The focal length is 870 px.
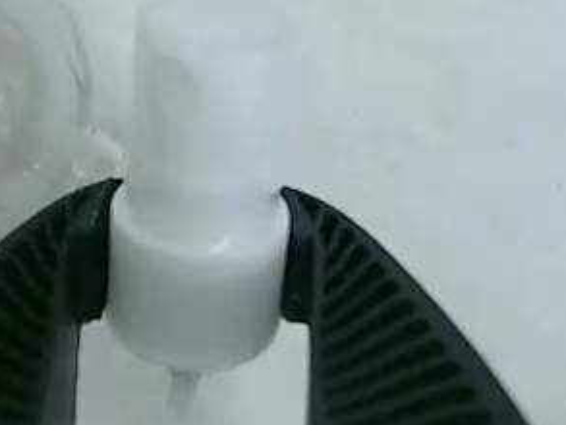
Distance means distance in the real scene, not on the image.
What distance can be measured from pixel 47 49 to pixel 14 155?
20 mm

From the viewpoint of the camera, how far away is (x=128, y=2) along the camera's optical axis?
152mm

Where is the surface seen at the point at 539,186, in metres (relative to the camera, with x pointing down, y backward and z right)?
(-0.005, -0.175, 0.050)

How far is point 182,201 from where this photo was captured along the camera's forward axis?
119mm

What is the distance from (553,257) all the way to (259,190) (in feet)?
0.264

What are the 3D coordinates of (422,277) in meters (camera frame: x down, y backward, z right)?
(0.012, -0.175, 0.027)

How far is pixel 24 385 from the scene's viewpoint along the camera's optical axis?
0.097 metres

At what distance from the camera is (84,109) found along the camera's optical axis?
0.509 feet

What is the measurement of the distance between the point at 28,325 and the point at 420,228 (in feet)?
0.290

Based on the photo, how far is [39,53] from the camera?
150mm

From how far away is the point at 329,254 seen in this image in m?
0.122

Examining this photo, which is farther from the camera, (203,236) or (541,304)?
(541,304)

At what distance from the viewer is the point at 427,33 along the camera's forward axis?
0.164 meters

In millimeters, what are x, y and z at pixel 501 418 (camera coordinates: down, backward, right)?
(20, -92, 22)

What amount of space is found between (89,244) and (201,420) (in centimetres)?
6.6

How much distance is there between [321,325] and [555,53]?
8.9 cm

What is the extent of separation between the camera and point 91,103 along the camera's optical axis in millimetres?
155

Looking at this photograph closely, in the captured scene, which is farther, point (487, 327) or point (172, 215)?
point (487, 327)

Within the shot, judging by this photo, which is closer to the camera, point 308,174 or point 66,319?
point 66,319

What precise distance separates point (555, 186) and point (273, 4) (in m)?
0.066

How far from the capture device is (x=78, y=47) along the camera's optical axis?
15.2 cm
